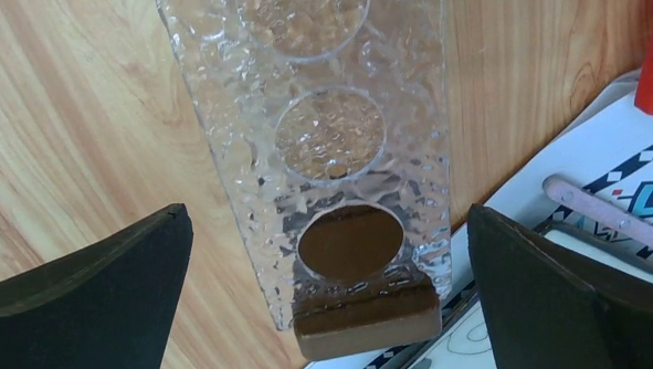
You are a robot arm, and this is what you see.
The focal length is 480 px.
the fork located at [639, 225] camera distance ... 270 millimetres.
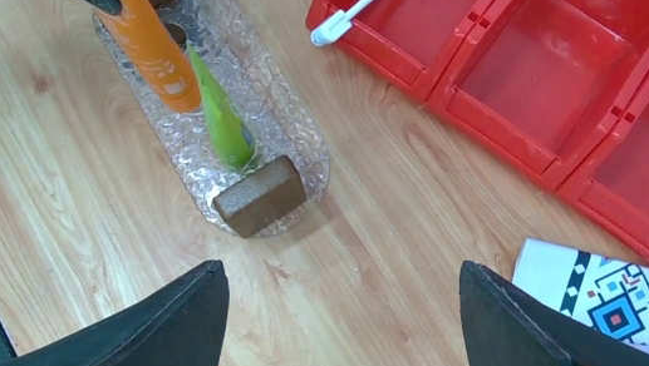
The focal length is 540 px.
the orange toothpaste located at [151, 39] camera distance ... 293 millimetres.
